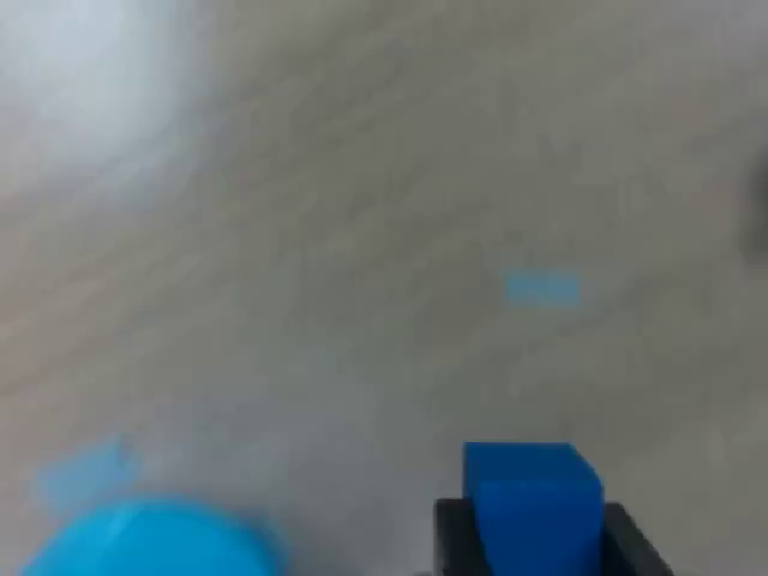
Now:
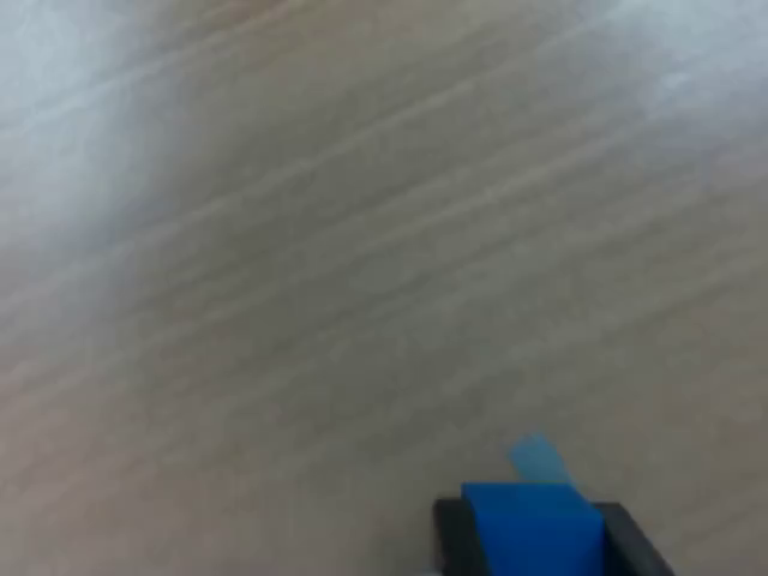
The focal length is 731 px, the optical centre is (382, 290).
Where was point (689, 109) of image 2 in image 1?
out of view
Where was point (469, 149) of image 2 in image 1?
out of view
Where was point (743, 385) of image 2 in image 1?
out of view
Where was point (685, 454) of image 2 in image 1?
out of view
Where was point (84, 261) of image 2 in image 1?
out of view
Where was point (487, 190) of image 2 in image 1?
out of view
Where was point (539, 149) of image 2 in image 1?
out of view
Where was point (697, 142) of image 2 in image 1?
out of view
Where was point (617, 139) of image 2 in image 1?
out of view
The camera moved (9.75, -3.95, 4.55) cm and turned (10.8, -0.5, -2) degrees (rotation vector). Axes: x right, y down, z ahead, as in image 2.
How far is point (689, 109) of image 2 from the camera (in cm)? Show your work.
Match in image 1: out of view, so can't triangulate
Depth ~ 18.0 cm
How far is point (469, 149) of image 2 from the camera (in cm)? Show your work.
Match in image 1: out of view, so can't triangulate
Depth ~ 18.0 cm
